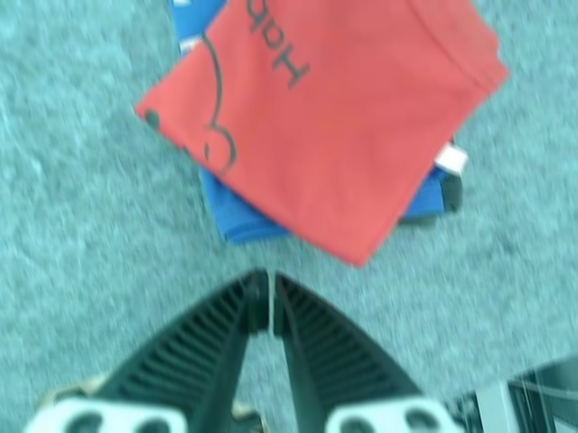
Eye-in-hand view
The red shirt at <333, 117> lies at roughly 226 mm from the camera.
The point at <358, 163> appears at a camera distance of 221 mm.
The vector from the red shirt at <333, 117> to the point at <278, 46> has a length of 48 mm.
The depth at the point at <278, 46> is 221 mm.
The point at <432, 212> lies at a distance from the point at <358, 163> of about 68 mm.
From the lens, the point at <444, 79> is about 238 mm away.
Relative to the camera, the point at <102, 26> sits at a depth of 238 mm.
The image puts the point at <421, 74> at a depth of 234 mm.
